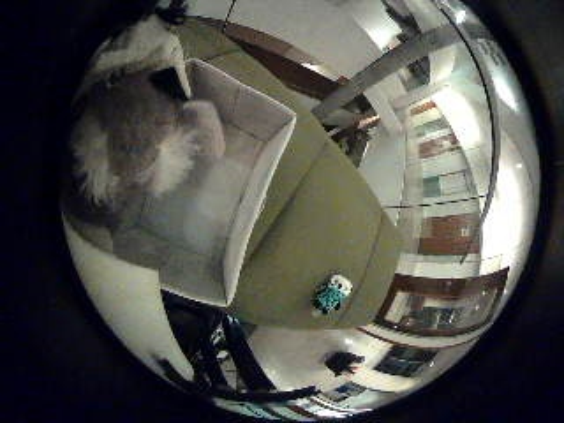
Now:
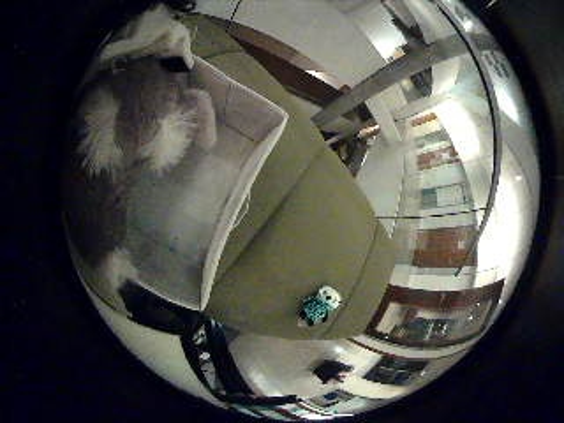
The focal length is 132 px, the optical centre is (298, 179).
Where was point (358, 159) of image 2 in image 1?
[360, 150]
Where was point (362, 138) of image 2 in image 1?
[362, 129]
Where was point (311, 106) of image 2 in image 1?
[310, 100]
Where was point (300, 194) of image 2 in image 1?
[308, 188]
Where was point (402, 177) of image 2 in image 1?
[404, 166]
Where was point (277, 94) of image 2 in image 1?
[279, 92]
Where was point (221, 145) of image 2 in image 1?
[230, 146]
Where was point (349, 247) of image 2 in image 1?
[357, 237]
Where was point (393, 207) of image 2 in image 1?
[397, 196]
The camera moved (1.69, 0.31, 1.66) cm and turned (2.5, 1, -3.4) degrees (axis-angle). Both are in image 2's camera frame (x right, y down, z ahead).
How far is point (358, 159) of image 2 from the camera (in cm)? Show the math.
In image 1: (360, 150)
Lens distortion: small
Without the rotation = (360, 150) rotated by (-2.5, -1, 3.4) degrees = (358, 160)
Disparity in y = 160 − 159 = 1 px, too small to triangulate
Depth by eye ≈ 505.3 cm
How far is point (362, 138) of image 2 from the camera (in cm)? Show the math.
In image 1: (362, 129)
Lens distortion: too large to triangulate
Depth by eye ≈ 577.1 cm
